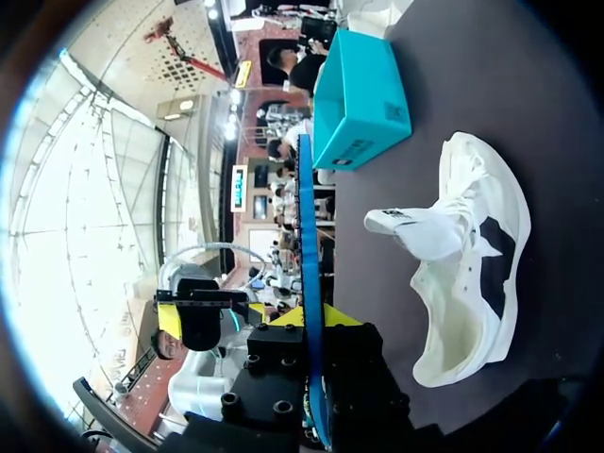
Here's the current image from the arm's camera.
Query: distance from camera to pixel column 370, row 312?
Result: ~1.7 ft
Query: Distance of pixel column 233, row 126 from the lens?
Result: ~19.2 ft
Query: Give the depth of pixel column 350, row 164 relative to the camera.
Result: ~1.9 ft
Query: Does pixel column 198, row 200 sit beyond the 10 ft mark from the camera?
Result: yep
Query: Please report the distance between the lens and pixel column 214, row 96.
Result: ~16.1 ft
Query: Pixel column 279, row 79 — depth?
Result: ~15.4 ft
